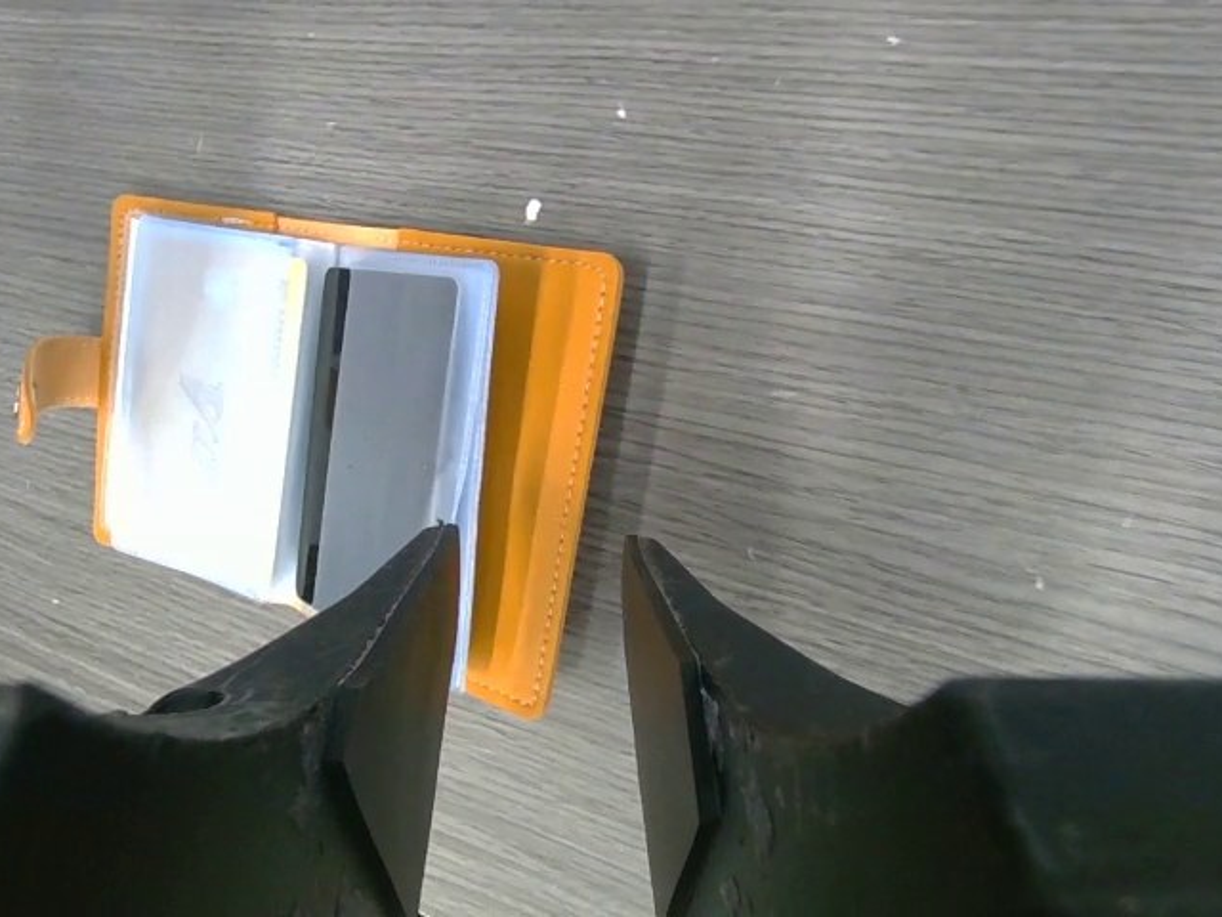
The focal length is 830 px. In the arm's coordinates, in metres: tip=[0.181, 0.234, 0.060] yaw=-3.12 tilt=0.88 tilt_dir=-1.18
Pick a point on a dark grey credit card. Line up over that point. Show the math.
Dark grey credit card: pixel (384, 438)
Going straight down, the gripper lands at: (618, 519)
Error right in the image ~ -0.050 m
Error up in the image ~ 0.019 m
Image right, in the arm's axes = (cos(yaw), sin(yaw)) = (cos(-3.12), sin(-3.12)) = (-1.000, -0.022)
Image up, in the arm's axes = (-sin(yaw), cos(yaw)) = (0.022, -1.000)
Move = error right * image right + error up * image up = -0.050 * (-1.000, -0.022) + 0.019 * (0.022, -1.000) = (0.050, -0.018) m
New position = tip + move = (0.181, 0.234) + (0.050, -0.018) = (0.231, 0.216) m
Distance to move = sqrt(0.050**2 + (-0.018)**2) = 0.053 m
Lined up before the move (within 0.02 m)? 0.053 >= 0.02, so no
